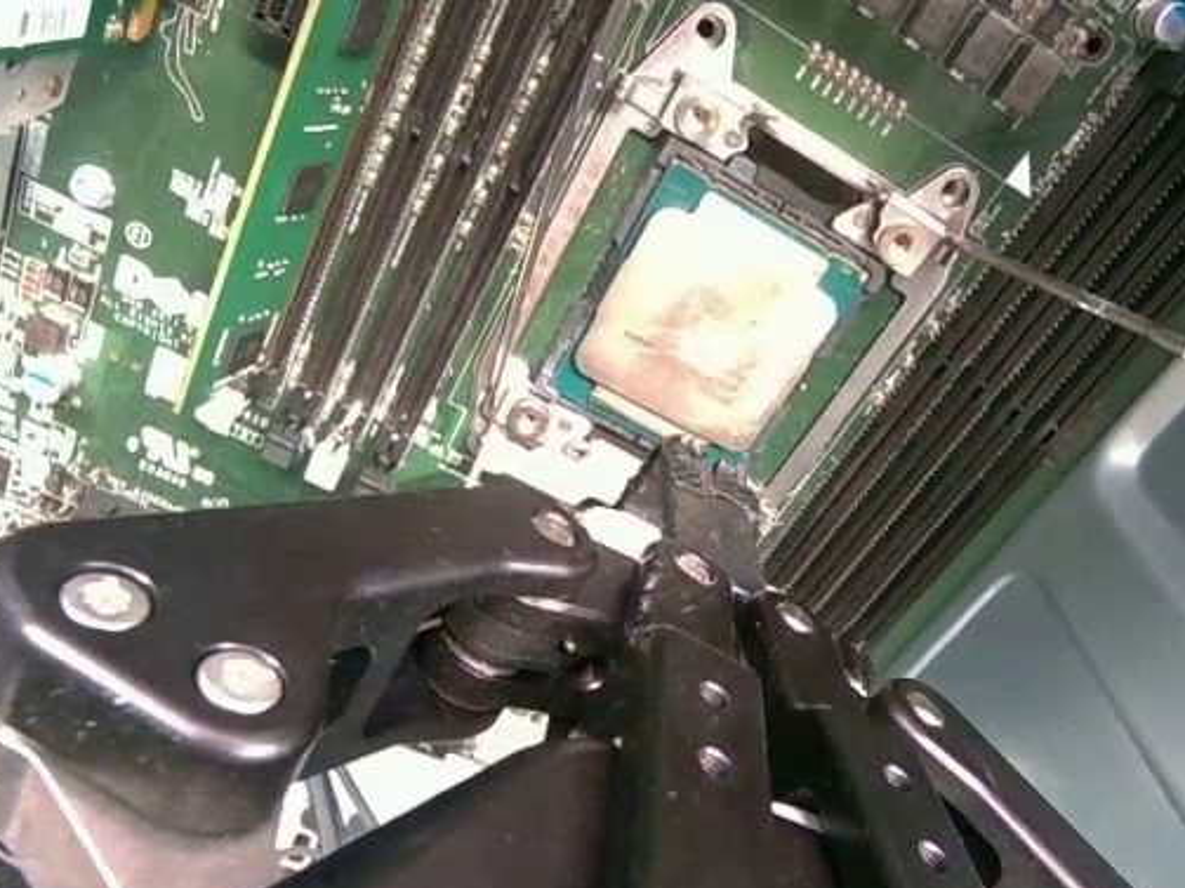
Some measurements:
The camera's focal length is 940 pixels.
(1) Camera distance of the thin metal lever seen at x=1096, y=307?
(A) 21 millimetres
(B) 44 millimetres
(C) 91 millimetres
(D) 188 millimetres
Solution: D
(2) For this image, determine the depth of the chip seen at x=722, y=319.
(A) 111 millimetres
(B) 187 millimetres
Solution: B
(3) Please work out how wide the chip seen at x=722, y=319 is.
(A) 43 millimetres
(B) 22 millimetres
Solution: A
